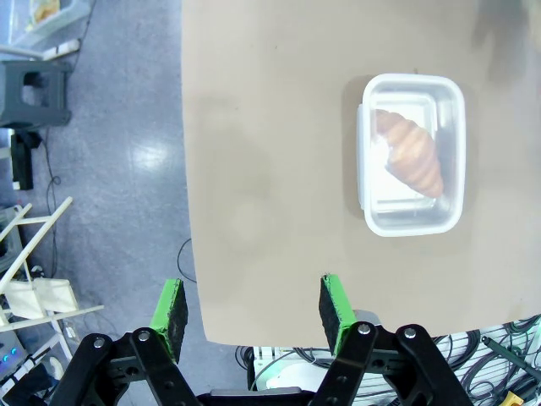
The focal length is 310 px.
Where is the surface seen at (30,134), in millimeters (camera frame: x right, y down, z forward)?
(-1284, -407, 1303)

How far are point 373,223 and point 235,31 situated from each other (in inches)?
12.11

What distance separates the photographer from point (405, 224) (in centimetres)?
37.2

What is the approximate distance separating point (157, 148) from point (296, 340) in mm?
1138

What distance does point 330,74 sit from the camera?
1.191 feet

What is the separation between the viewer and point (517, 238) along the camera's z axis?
38.6 cm

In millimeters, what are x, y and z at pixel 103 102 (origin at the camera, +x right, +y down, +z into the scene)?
(-788, -522, 1305)

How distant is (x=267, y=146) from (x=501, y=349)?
31.55 inches

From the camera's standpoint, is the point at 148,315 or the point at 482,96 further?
the point at 148,315

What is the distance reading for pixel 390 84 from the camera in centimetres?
34.4

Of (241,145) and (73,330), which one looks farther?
(73,330)

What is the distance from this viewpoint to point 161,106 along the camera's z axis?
1287mm

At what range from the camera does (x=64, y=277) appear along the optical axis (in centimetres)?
160.2

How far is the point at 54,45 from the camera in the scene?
1.248 meters

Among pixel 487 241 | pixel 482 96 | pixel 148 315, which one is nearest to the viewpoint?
pixel 482 96

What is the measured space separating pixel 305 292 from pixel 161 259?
1.200 meters

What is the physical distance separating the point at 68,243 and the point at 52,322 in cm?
73.0

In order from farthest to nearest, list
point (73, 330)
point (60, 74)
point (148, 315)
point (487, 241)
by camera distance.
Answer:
point (73, 330) → point (148, 315) → point (60, 74) → point (487, 241)

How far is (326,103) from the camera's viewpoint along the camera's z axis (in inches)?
14.70

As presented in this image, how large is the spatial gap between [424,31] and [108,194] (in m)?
1.497

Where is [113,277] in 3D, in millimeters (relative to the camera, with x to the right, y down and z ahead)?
(-844, 386, 1555)

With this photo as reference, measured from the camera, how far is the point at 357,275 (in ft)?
1.410

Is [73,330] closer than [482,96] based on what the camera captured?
No
